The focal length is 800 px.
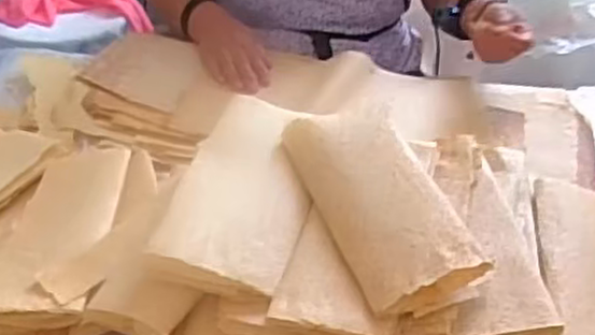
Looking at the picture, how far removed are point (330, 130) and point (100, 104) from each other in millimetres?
407

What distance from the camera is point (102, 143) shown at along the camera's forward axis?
1.037m

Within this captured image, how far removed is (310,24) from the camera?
54.81 inches

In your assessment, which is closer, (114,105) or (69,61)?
(114,105)

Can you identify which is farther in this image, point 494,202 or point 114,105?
point 114,105

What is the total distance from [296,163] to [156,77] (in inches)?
19.12

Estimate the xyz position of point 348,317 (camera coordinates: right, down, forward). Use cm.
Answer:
(4.2, 12.5, 66.4)

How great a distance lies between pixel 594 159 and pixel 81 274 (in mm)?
732

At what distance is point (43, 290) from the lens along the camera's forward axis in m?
0.750

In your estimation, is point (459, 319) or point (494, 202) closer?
point (459, 319)

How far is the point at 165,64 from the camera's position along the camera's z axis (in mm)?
1271

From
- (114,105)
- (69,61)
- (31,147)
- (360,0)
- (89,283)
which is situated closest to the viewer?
(89,283)

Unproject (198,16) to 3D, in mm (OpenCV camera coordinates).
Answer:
(-156, -237, 1258)

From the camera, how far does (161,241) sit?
0.723 m

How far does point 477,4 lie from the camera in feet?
4.175

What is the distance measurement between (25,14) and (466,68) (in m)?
0.976

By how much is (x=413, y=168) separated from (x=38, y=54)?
27.16 inches

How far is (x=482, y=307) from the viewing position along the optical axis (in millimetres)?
673

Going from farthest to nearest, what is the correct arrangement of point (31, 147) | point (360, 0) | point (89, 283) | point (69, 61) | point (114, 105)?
point (360, 0), point (69, 61), point (114, 105), point (31, 147), point (89, 283)

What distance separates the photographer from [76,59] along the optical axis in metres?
1.221

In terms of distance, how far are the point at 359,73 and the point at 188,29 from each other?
284mm

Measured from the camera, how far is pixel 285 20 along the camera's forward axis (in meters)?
1.394

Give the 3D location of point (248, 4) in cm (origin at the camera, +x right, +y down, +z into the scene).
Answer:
(-8.7, -28.5, 140.1)
